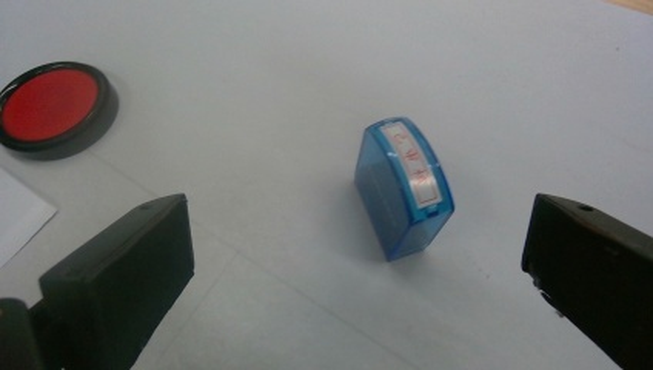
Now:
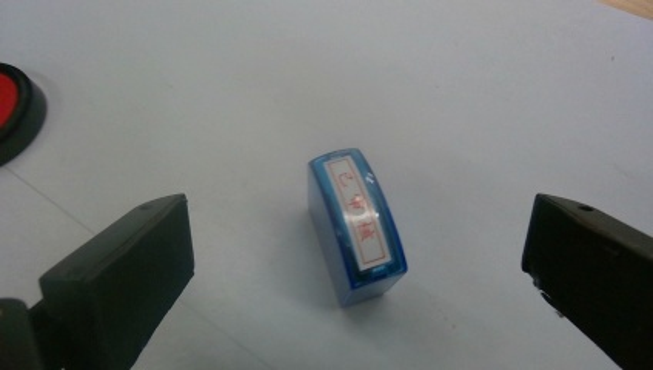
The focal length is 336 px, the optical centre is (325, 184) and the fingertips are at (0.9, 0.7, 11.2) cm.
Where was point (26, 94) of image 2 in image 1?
[105, 89]
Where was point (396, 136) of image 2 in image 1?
[426, 118]
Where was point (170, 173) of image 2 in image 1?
[227, 154]
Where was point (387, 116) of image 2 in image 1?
[417, 101]
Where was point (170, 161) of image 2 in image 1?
[226, 143]
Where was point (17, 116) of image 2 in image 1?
[98, 106]
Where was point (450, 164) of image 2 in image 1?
[476, 141]
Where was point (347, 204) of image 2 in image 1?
[404, 156]
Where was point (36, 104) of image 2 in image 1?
[111, 97]
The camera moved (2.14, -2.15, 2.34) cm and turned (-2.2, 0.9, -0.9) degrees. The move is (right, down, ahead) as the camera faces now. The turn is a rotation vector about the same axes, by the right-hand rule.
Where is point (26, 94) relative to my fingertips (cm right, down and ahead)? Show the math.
In image 1: (105, 89)
Lens distortion: small
Without the rotation = (105, 89) rotated by (2.2, -0.9, 0.9) degrees = (96, 70)
Disparity in x = 96 - 26 = 70 px
Pixels from centre = 96 - 325 = -229 px
Depth = (focal length × move right - pixels from centre × move ahead) / disparity = (336 × 2.14 - (-229) × 2.34) / 70 = (719.04 - (-535.86)) / 70 = 1254.9 / 70 = 17.9 cm
Right of the camera ≈ -16.1 cm
Down from the camera ≈ -4.8 cm
Offset = (right, down, depth) - fingertips = (-16.1, -4.8, 17.9) - (0.9, 0.7, 11.2) = (-17.0, -5.5, 6.7) cm
Is that point where the fingertips would close? no
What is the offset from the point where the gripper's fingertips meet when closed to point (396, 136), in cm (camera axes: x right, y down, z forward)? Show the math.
In image 1: (426, 118)
Lens distortion: small
Without the rotation = (426, 118) rotated by (2.2, -0.9, 0.9) degrees = (422, 106)
Disparity in y = 106 - 136 = -30 px
Pixels from centre = 106 - 184 = -78 px
Depth = (focal length × move down - pixels from centre × move ahead) / disparity = (336 × (-2.15) - (-78) × 2.34) / (-30) = (-722.4 - (-182.52)) / (-30) = -539.88 / (-30) = 18.0 cm
Right of the camera = (x - centre x) × depth / focal length = (396 - 325) × 18.0 / 336 = 3.8 cm
Down from the camera = (y - centre y) × depth / focal length = (136 - 184) × 18.0 / 336 = -2.6 cm
Offset = (right, down, depth) - fingertips = (3.8, -2.6, 18.0) - (0.9, 0.7, 11.2) = (2.9, -3.3, 6.8) cm
Is that point where the fingertips would close? no
